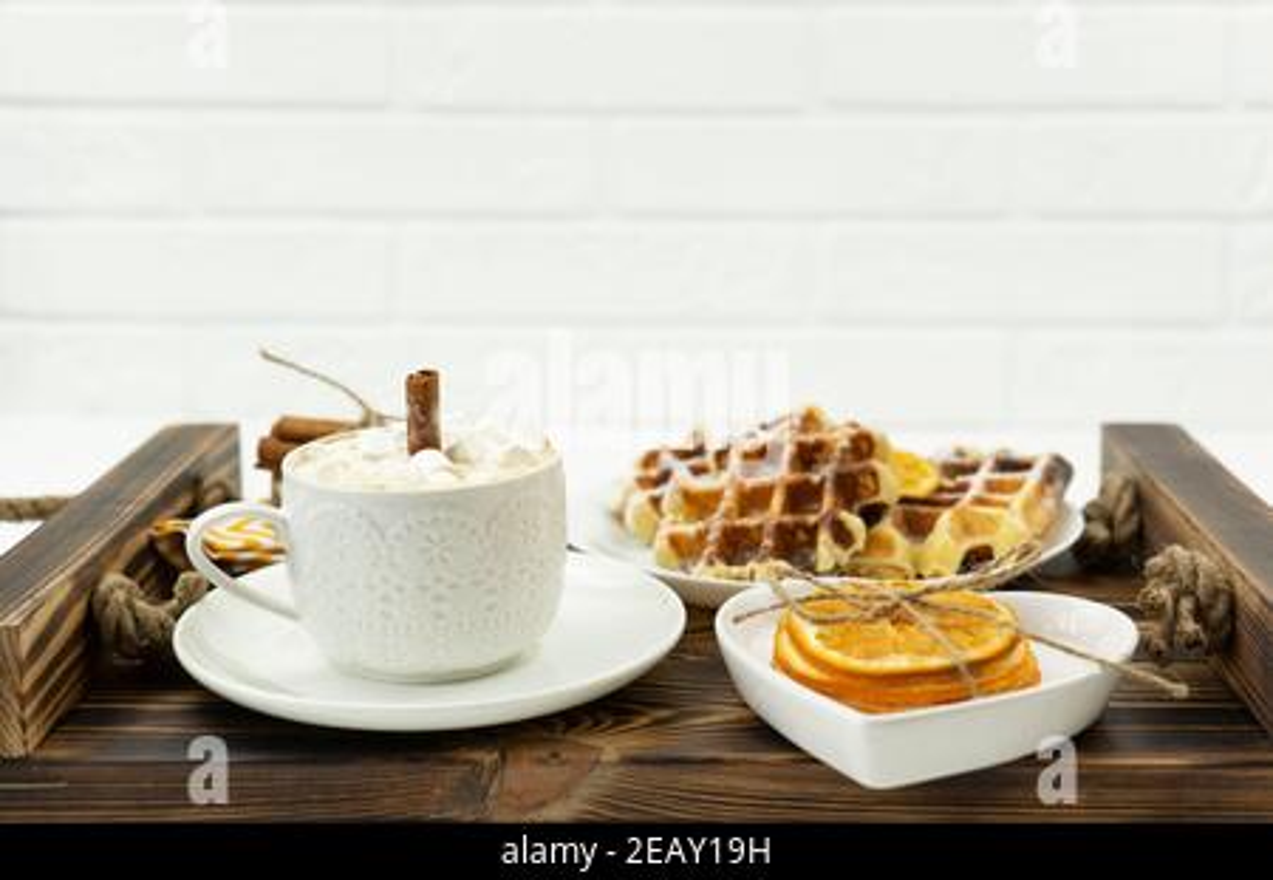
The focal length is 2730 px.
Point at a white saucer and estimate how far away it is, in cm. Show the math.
Position in the image: (524, 689)
Edge pixels: (190, 672), (677, 638)
Span in pixels = sqrt((677 - 190)^2 + (672 - 638)^2) = 488 px
Physical span: about 15.3 cm
Depth = focal length * physical span / span in pixels = 2730 * 15.3 / 488 = 85.6 cm
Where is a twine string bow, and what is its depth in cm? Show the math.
Position in the image: (923, 609)
Edge pixels: (770, 581), (1183, 683)
Span in pixels = sqrt((1183 - 770)^2 + (683 - 581)^2) = 425 px
Physical span: about 13.0 cm
Depth = focal length * physical span / span in pixels = 2730 * 13.0 / 425 = 83.5 cm
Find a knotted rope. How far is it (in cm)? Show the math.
Position in the image: (1186, 604)
Edge pixels: (1178, 544), (1186, 655)
Span in pixels = sqrt((1186 - 1178)^2 + (655 - 544)^2) = 111 px
Physical span: about 3.5 cm
Depth = focal length * physical span / span in pixels = 2730 * 3.5 / 111 = 86.1 cm
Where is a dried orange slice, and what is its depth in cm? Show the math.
Position in the image: (903, 638)
Edge pixels: (790, 643), (1014, 629)
Span in pixels = sqrt((1014 - 790)^2 + (643 - 629)^2) = 224 px
Physical span: about 6.6 cm
Depth = focal length * physical span / span in pixels = 2730 * 6.6 / 224 = 80.4 cm
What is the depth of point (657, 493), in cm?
101.7
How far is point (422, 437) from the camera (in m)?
0.847
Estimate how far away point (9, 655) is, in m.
0.808
